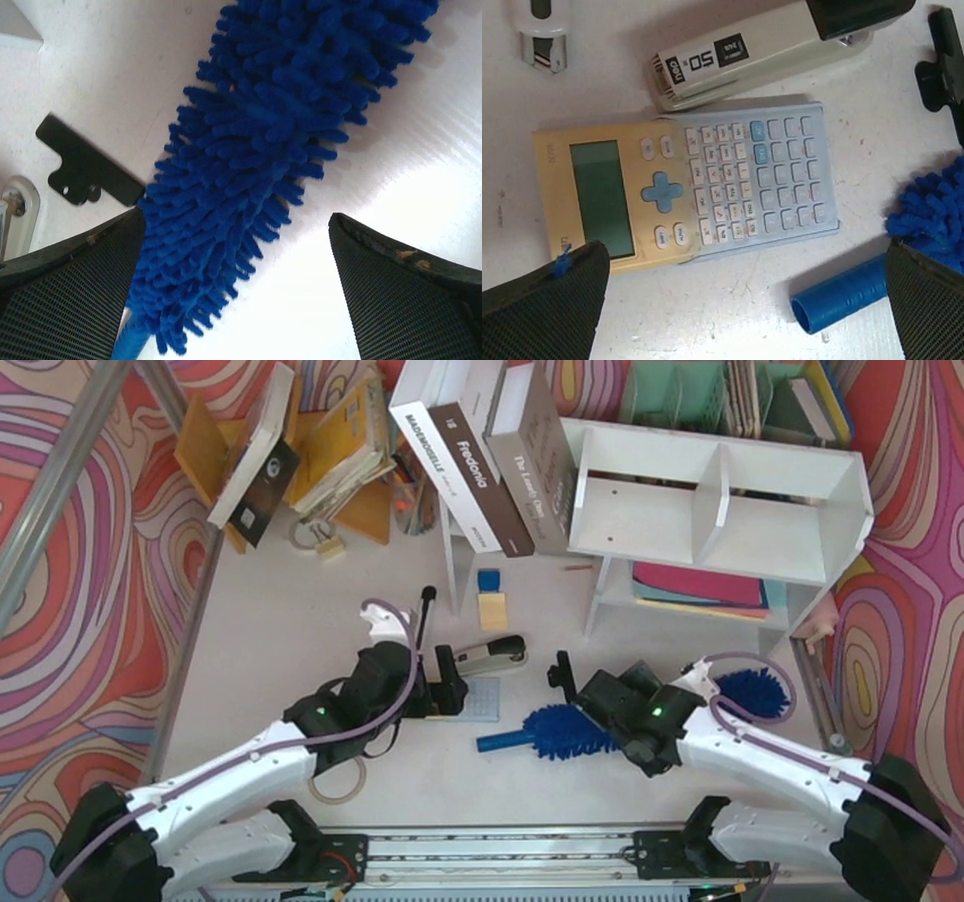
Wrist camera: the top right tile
Can you measure the black clip at (950, 74) to the calculator at (688, 181)? -> Approximately 7.6 inches
I'd like to know the width of the calculator at (688, 181). -> Approximately 3.0 inches
How long is the calculator at (688, 181), as best you can tell? -> Approximately 6.2 inches
How far off is the black clip at (950, 74) from whoever took this picture? -> Approximately 11.6 inches
